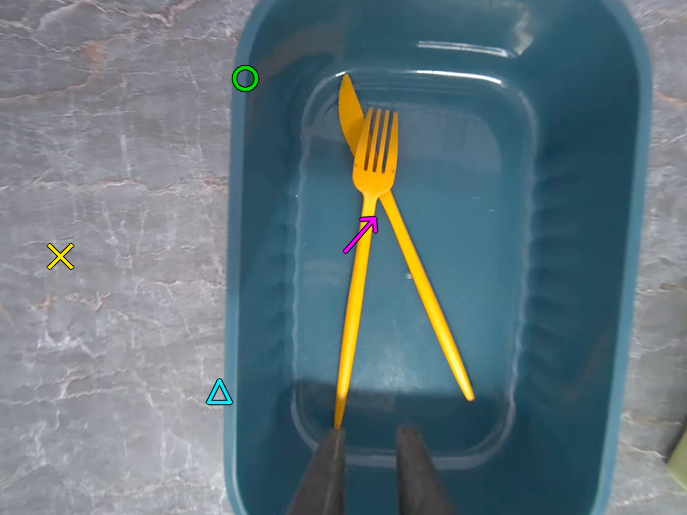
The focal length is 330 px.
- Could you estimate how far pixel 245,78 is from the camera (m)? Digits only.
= 0.133
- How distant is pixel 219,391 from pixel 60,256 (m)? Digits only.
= 0.123
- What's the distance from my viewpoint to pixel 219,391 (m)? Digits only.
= 0.212
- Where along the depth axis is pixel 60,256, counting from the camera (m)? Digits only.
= 0.213
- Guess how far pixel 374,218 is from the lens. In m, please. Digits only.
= 0.191
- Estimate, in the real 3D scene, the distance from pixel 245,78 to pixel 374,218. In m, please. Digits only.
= 0.092
